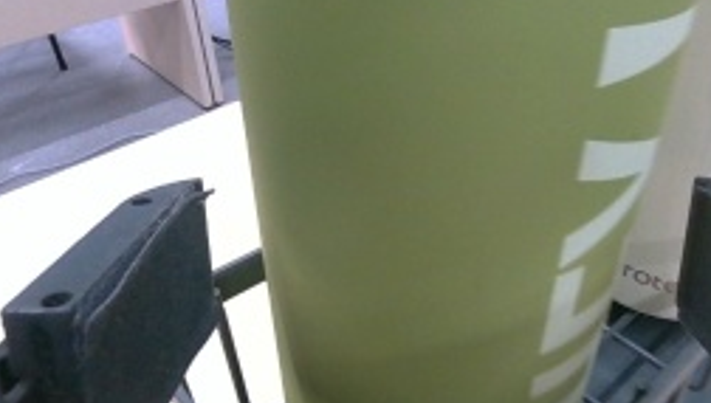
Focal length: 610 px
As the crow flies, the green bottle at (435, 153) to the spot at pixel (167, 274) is 4.0 cm.
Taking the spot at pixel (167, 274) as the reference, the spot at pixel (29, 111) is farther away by 180.5 cm.
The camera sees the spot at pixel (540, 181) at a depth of 7.5 cm.
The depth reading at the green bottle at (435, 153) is 7.3 cm.
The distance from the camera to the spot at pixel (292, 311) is 10.5 cm.
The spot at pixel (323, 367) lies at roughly 10.5 cm from the camera.
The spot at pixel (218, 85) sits 184.5 cm from the camera.
